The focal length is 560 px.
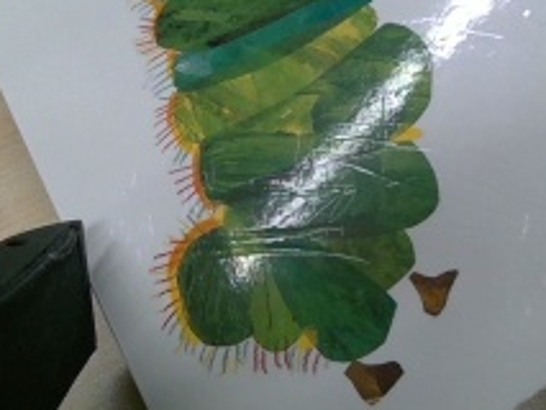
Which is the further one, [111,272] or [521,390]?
[111,272]

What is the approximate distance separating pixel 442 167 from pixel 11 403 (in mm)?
66

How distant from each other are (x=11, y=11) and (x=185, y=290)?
83 mm

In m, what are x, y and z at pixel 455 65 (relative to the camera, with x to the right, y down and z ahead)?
(0.029, -0.022, 0.086)

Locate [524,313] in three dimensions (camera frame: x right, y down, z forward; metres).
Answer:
(0.034, 0.015, 0.072)

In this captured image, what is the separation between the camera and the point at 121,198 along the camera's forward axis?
0.334 ft

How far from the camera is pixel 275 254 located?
0.290ft

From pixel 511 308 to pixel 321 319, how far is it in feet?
0.09

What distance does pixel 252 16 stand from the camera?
0.342 ft

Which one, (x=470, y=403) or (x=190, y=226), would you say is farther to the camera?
(x=190, y=226)

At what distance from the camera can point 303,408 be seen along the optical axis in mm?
80

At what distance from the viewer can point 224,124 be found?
3.91 inches

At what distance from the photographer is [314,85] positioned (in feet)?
0.31

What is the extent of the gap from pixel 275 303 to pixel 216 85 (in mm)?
42

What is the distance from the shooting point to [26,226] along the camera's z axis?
0.12 m

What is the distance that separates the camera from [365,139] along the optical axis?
0.09m

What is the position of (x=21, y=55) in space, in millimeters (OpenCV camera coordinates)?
(-54, -32, 124)

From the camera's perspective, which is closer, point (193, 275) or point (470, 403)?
point (470, 403)

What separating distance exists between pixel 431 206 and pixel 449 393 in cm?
2.7

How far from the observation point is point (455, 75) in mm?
86
